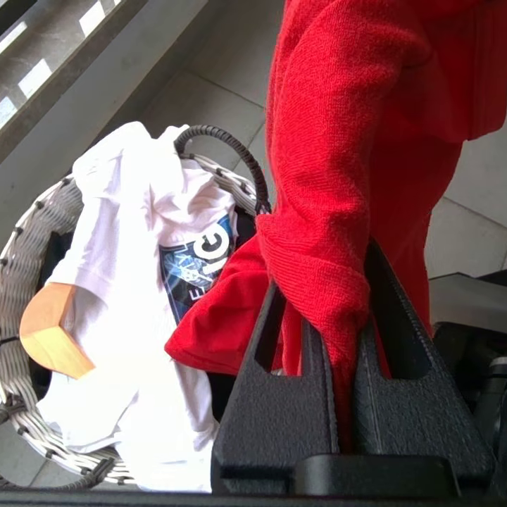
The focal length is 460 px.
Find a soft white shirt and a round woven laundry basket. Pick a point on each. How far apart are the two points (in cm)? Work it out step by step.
Soft white shirt: pixel (132, 232), depth ≈ 54.9 cm
Round woven laundry basket: pixel (13, 282), depth ≈ 54.1 cm
Gap across the image ≈ 15.2 cm
Depth gap = 54.9 − 54.1 = 0.8 cm
Total distance = √(gap across the image² + depth gap²) = √(15.2² + 0.8²) = 15.2 cm
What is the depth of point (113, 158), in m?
0.55
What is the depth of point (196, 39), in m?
1.05
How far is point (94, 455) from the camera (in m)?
0.50
